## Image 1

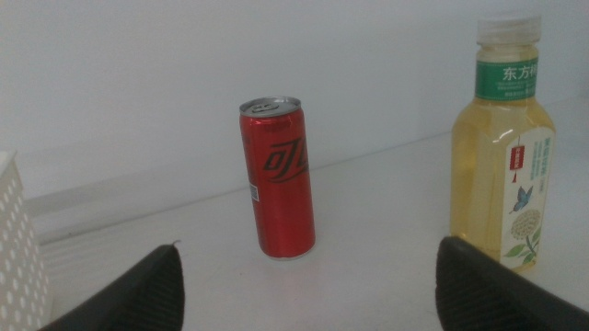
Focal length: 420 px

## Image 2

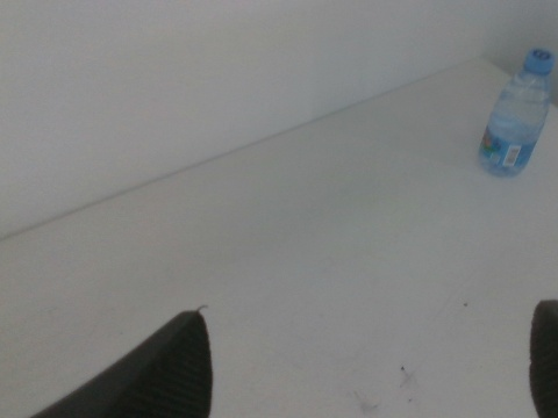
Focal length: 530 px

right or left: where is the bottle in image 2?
Right.
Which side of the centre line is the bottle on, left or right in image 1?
Right.
